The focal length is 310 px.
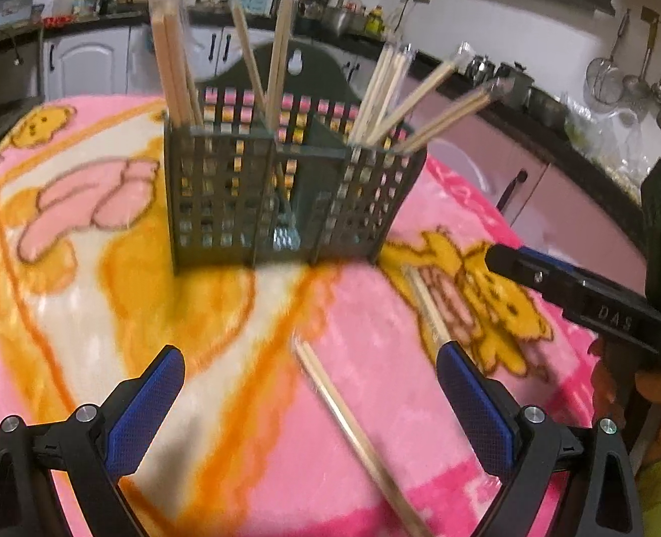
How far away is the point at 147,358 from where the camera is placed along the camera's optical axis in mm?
156

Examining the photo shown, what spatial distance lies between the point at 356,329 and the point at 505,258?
4.48 inches

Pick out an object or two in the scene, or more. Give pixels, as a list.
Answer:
- slotted grey utensil basket (286, 197)

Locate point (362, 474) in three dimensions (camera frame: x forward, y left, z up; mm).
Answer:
(147, -20, -115)

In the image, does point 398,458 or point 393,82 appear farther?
point 393,82

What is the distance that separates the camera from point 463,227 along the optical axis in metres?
0.392

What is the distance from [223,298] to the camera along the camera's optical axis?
205 millimetres

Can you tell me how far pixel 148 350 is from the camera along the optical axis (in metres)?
0.160

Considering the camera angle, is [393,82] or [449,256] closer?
[393,82]

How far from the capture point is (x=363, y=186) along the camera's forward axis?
0.216 m

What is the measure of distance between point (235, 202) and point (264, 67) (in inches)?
4.18

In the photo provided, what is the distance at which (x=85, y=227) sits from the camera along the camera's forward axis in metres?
0.204

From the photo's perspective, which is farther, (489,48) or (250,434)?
(489,48)

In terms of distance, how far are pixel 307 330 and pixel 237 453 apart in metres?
0.096

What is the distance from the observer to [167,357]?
9.5cm

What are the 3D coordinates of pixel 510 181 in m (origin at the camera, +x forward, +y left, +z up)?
(0.497, -0.340, 0.160)

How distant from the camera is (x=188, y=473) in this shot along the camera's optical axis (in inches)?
4.73

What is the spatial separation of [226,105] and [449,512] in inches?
12.48
